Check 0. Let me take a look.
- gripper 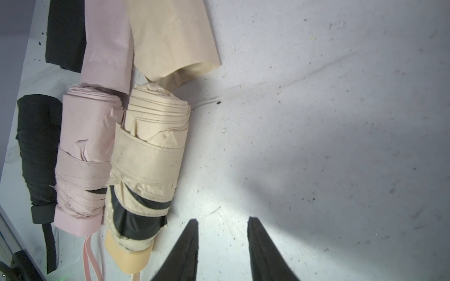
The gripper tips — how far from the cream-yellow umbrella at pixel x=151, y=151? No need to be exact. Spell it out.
Seven centimetres
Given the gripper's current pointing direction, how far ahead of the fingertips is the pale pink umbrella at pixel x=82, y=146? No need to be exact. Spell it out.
Eight centimetres
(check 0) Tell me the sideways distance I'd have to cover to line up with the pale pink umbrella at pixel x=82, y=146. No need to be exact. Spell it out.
Left fourteen centimetres
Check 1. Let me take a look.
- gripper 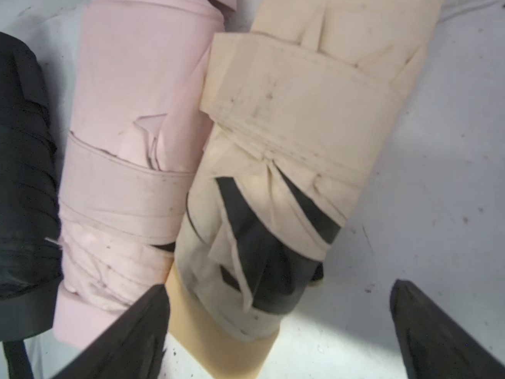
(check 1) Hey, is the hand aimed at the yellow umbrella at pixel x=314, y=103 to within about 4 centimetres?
Nope
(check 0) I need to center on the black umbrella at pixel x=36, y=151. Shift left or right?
Left
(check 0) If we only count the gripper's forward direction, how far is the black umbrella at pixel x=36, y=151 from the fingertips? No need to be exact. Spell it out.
Twelve centimetres
